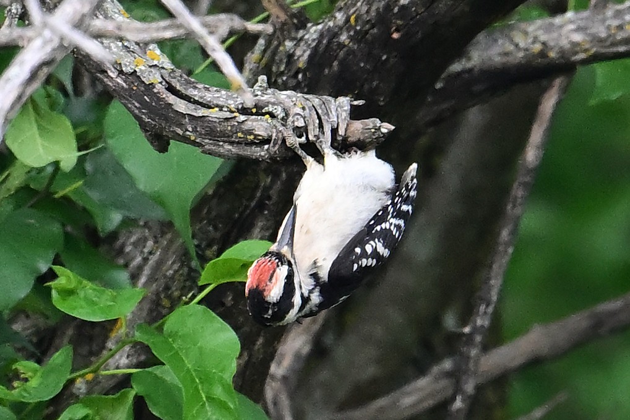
Q1. How long is the green leaf near 161,168 physically? (in centimetres) Leave out the unit.
A1. 8.9

Q2. Exceeds 13 cm in width: the woodpecker near 330,235? Return a boolean.
A2. False

Q3. Please identify which of the green leaf near 161,168 and the woodpecker near 330,235 is nearest the camera.
A3. green leaf

